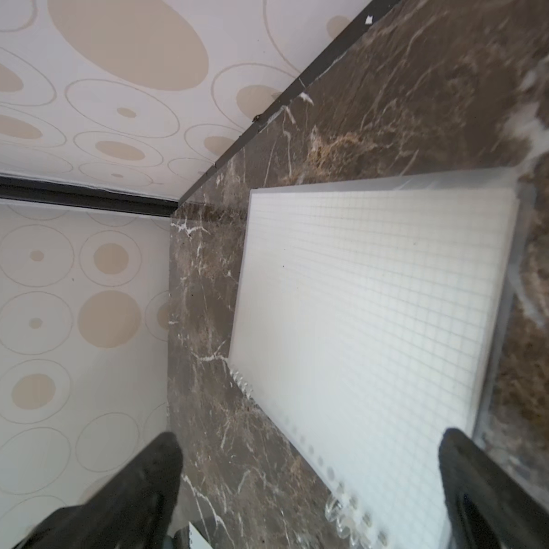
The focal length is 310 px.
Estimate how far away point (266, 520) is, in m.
0.242
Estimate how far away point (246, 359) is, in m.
0.280
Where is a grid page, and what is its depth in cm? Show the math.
Location: (373, 271)
Endpoints: (344, 492), (385, 190)
Apparent size = sqrt((385 - 344)^2 + (492 - 190)^2) = 305 px
Real size: about 14.9 cm
Distance from the camera = focal length * real size / apparent size = 310 * 14.9 / 305 = 15.1 cm
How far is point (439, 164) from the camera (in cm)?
12.3
